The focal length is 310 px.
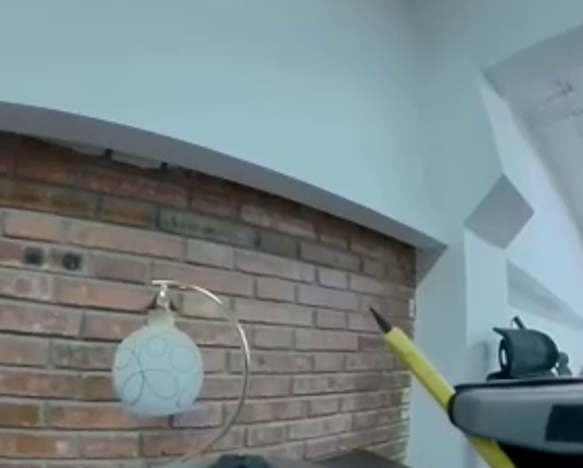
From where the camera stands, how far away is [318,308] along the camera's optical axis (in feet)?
2.65

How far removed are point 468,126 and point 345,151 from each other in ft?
1.88

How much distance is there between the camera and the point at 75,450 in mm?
387

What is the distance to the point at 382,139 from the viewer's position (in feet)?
3.05

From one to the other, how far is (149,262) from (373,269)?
67.7 centimetres

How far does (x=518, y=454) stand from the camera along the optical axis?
13.7 cm

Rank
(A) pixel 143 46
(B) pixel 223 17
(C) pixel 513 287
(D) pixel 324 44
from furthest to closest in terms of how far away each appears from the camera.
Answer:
(C) pixel 513 287
(D) pixel 324 44
(B) pixel 223 17
(A) pixel 143 46

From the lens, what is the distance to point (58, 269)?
47.1 centimetres

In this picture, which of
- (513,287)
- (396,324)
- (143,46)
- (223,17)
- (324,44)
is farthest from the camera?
(513,287)

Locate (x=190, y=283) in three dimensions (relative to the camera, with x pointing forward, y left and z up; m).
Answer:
(0.618, 0.210, -0.099)

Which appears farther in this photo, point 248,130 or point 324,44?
point 324,44

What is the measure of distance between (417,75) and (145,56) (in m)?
1.09

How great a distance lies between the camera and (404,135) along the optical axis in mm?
1025

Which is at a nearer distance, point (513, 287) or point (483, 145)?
point (483, 145)

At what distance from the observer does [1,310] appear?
39.0 centimetres

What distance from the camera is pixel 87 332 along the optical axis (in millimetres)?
470

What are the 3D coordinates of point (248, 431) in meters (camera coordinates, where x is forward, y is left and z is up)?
(0.600, 0.089, -0.443)

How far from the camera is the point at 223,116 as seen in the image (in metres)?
0.61

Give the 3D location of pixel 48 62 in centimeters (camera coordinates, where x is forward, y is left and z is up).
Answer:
(42.8, 39.7, 32.1)

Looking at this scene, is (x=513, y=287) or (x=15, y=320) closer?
(x=15, y=320)

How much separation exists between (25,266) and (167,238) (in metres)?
0.28

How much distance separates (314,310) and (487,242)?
0.77 meters

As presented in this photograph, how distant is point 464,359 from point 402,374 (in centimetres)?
20.8
